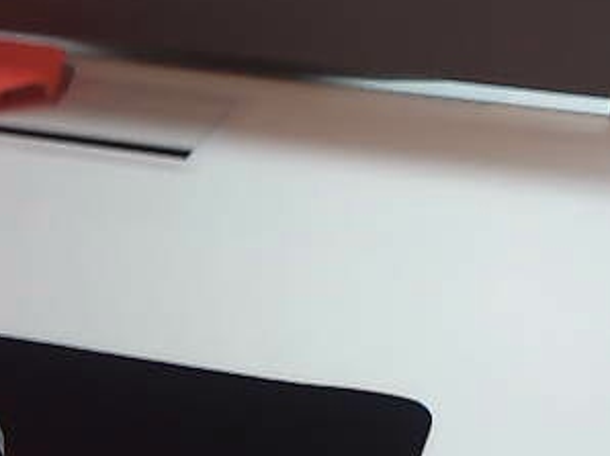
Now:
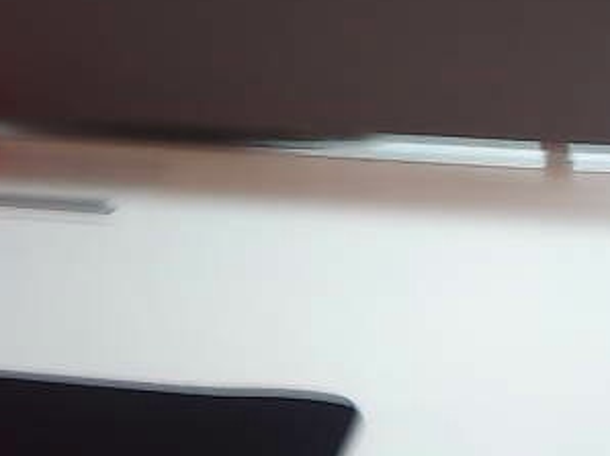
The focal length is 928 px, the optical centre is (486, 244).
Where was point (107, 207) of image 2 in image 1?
[184, 150]
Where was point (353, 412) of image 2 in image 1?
[428, 414]
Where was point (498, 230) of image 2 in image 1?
[564, 194]
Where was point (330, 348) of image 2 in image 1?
[403, 334]
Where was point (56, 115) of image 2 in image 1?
[128, 40]
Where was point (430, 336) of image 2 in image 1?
[498, 324]
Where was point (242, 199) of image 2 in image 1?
[313, 146]
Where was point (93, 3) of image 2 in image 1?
out of view
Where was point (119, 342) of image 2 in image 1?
[207, 318]
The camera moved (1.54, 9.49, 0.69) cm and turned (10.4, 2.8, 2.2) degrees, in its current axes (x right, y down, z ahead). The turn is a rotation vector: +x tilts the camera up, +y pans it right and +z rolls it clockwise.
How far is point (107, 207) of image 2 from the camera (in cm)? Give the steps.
In image 1: (184, 150)
Lens distortion: small
Without the rotation = (184, 150) rotated by (-10.4, -2.8, -2.2) degrees = (133, 332)
Shift in y = 332 - 207 = 125 px
Pixels from centre = 332 - 244 = 88 px
Depth = (focal length · move down - pixels from centre · move ahead) / shift = (928 · 9.49 - 88 · 0.69) / 125 = (8806.72 - 60.72) / 125 = 8746 / 125 = 70.0 cm
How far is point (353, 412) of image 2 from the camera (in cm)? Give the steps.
In image 1: (428, 414)
Lens distortion: small
Without the rotation = (428, 414) rotated by (-10.4, -2.8, -2.2) degrees = (388, 600)
Shift in y = 600 - 412 = 188 px
Pixels from centre = 600 - 244 = 356 px
Depth = (focal length · move down - pixels from centre · move ahead) / shift = (928 · 9.49 - 356 · 0.69) / 188 = (8806.72 - 245.64) / 188 = 8561.08 / 188 = 45.5 cm
